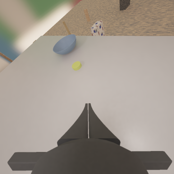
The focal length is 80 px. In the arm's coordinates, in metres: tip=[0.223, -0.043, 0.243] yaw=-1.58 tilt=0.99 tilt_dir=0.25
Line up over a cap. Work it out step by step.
Cap: at (76, 66)
Spot straight below the gripper: (109, 124)
Error right in the picture ≈ -0.122 m
Error up in the picture ≈ 0.284 m
Picture right, in the arm's axes = (cos(yaw), sin(yaw)) = (cos(-1.58), sin(-1.58)) = (-0.009, -1.000)
Picture up, in the arm's axes = (-sin(yaw), cos(yaw)) = (1.000, -0.009)
Move = error right · picture right + error up · picture up = -0.122 · (-0.009, -1.000) + 0.284 · (1.000, -0.009) = (0.285, 0.119) m
New position = tip + move = (0.223, -0.043) + (0.285, 0.119) = (0.508, 0.076) m
Length of the move = √(0.285² + 0.119²) = 0.309 m
Lined up to begin with (within 0.02 m)? 0.309 ≥ 0.02, so no
